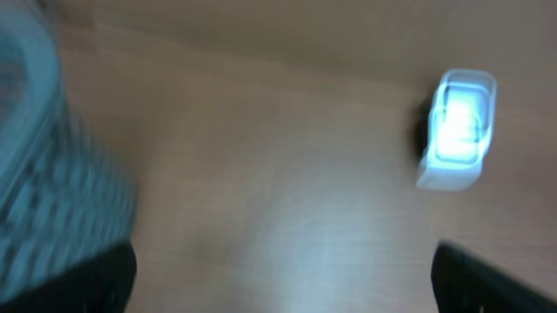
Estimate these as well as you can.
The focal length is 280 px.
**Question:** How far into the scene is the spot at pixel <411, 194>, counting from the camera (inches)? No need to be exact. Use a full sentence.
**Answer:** From the viewpoint of this photo, the spot at pixel <411, 194> is 18 inches away.

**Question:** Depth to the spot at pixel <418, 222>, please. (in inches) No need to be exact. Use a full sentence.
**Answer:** Relative to the camera, the spot at pixel <418, 222> sits at a depth of 17 inches.

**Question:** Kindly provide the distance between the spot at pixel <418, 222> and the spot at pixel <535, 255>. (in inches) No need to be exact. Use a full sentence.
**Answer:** Between the spot at pixel <418, 222> and the spot at pixel <535, 255>, the distance is 7 inches.

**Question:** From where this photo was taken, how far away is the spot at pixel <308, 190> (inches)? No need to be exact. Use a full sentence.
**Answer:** The picture puts the spot at pixel <308, 190> at a depth of 18 inches.

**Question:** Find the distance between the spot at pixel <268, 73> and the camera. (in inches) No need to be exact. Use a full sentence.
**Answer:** In camera coordinates, the spot at pixel <268, 73> has a depth of 21 inches.

